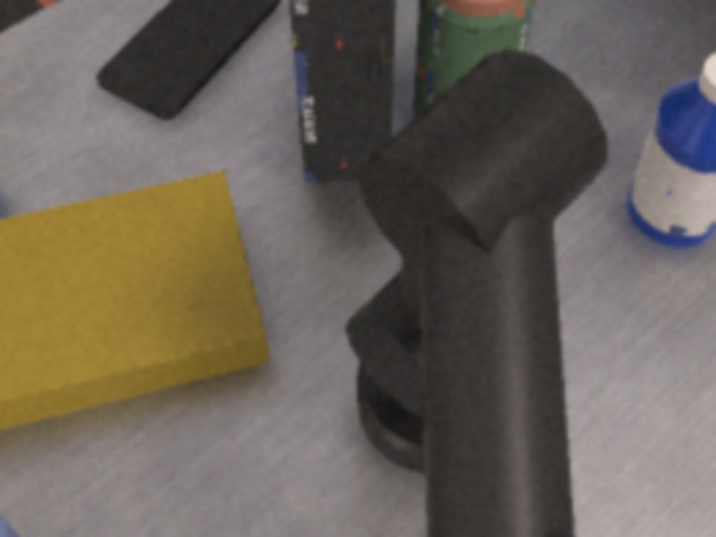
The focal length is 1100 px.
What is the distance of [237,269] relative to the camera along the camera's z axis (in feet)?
2.212

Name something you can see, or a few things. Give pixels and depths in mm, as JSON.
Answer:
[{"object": "jar", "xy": [470, 6], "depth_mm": 639}, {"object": "phone", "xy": [187, 39], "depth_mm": 805}, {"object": "bottle", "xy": [698, 152], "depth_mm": 636}]

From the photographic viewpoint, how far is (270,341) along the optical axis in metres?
0.691

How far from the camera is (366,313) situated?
0.552m

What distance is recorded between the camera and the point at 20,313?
2.169 ft

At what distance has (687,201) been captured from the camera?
67.5cm

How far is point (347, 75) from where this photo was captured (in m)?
0.653

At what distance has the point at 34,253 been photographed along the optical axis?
0.681 meters
